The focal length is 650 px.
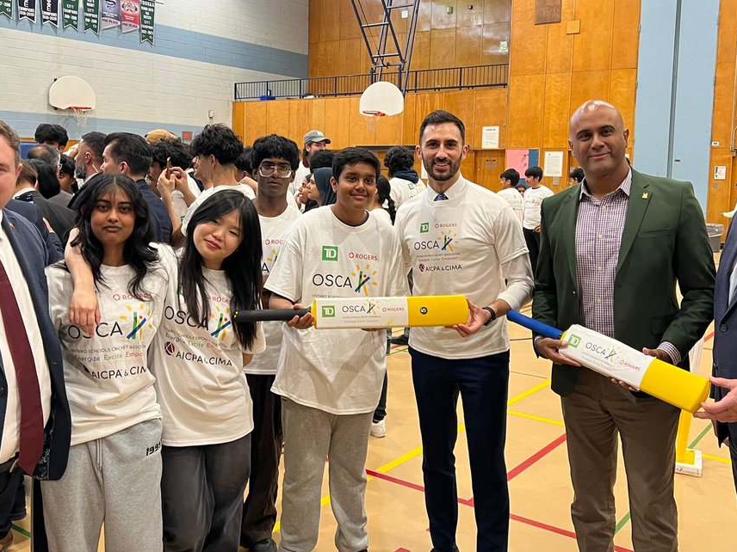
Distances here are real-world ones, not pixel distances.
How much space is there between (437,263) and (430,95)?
14910 mm

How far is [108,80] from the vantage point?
1585cm

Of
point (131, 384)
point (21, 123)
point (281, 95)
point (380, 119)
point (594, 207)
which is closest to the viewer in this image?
point (131, 384)

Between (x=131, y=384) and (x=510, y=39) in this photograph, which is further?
(x=510, y=39)

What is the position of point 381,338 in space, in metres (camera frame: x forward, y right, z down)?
(2.92, 0.06, 0.27)

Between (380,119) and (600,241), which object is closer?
(600,241)

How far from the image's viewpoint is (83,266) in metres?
2.18

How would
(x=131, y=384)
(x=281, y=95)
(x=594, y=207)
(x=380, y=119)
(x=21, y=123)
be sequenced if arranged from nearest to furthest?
(x=131, y=384) < (x=594, y=207) < (x=21, y=123) < (x=380, y=119) < (x=281, y=95)

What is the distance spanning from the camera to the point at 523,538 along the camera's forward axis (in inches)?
141

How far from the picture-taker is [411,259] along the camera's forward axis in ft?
10.0

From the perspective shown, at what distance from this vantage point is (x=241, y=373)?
2.59m

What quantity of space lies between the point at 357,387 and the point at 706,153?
13.3 metres

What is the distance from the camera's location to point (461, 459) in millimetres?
4513

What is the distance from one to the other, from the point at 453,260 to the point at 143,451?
1.49 metres

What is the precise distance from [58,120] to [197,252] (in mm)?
14447

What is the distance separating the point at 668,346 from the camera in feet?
7.94

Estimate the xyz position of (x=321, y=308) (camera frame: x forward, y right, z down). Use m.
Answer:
(2.54, -0.18, 0.12)

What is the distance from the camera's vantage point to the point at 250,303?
2579mm

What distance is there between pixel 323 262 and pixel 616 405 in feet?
4.25

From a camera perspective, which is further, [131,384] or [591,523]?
[591,523]

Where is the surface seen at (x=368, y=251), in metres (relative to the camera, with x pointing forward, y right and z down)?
(2.87, 0.00, -0.11)

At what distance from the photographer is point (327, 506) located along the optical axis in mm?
3865

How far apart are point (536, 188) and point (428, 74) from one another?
33.9 ft
